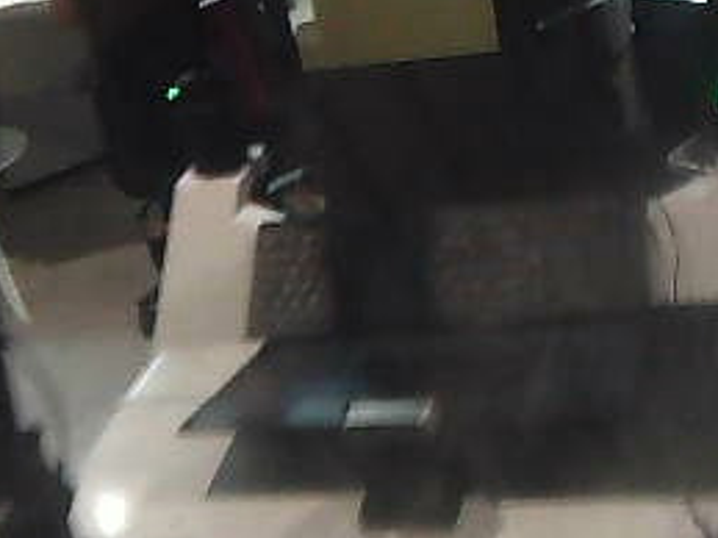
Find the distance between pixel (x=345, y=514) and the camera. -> ~3.7 ft
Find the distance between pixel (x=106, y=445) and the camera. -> ~4.2 ft
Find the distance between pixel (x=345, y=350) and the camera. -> ~4.3 ft
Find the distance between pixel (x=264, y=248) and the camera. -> ~4.7 ft
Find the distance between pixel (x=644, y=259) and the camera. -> ~4.3 ft
